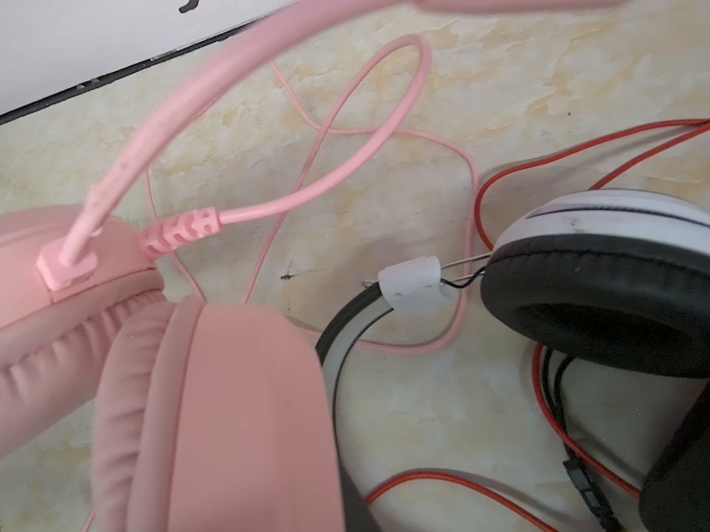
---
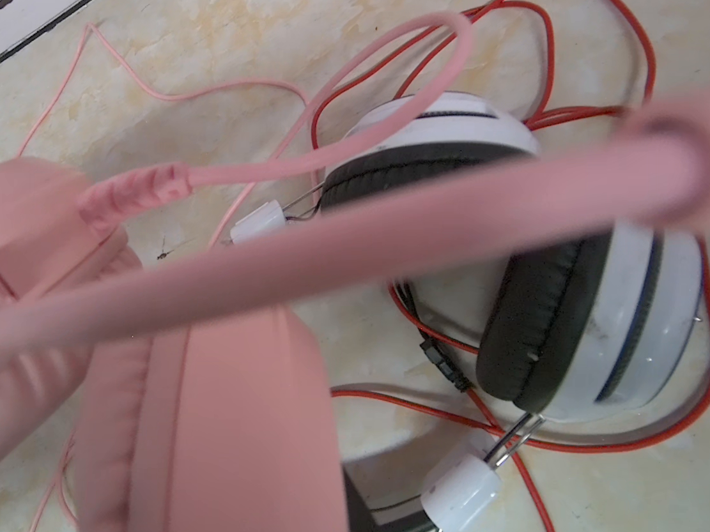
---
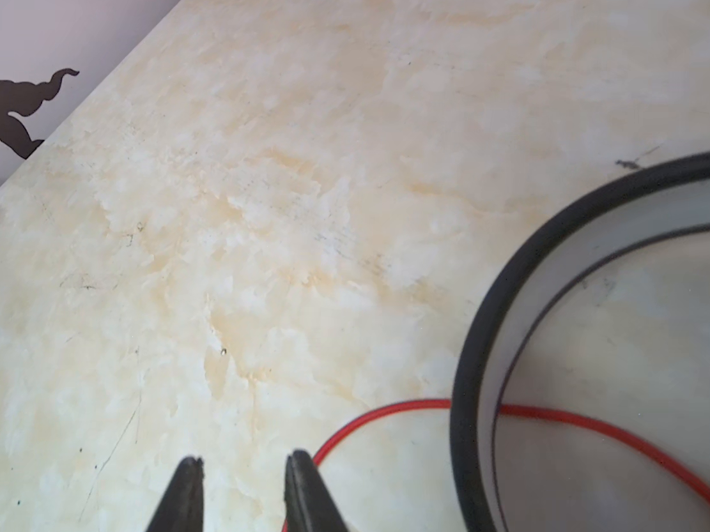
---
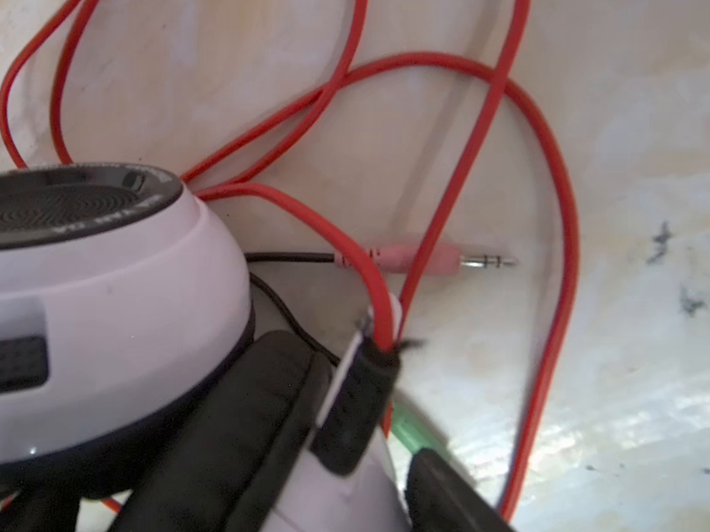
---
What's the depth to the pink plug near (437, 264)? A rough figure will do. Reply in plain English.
The scene depth at the pink plug near (437, 264) is 14 centimeters.
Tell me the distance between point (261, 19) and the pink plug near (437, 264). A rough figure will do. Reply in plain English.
The distance separating point (261, 19) and the pink plug near (437, 264) is roughly 9 centimeters.
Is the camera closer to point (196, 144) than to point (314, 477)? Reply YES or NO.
NO
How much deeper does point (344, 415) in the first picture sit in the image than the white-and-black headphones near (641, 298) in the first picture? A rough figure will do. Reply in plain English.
From the camera, point (344, 415) in the first picture is more distant than the white-and-black headphones near (641, 298) in the first picture by 9 centimeters.
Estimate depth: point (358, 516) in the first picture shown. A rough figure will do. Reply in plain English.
The distance between the lens and point (358, 516) in the first picture shown is 8 centimeters.
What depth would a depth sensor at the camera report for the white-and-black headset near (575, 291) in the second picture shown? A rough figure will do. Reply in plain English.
The white-and-black headset near (575, 291) in the second picture shown appears at a camera distance of 17 centimeters.
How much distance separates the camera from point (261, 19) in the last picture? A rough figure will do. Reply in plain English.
The image puts point (261, 19) in the last picture at a depth of 13 centimeters.
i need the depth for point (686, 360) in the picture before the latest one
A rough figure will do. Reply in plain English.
In camera coordinates, point (686, 360) in the picture before the latest one has a depth of 18 centimeters.
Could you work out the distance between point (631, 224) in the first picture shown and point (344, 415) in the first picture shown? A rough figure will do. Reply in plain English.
A string stretched from point (631, 224) in the first picture shown to point (344, 415) in the first picture shown would measure 18 centimeters.
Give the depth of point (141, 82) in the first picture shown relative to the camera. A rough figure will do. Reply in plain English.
Measured from the camera, point (141, 82) in the first picture shown is 46 centimeters away.
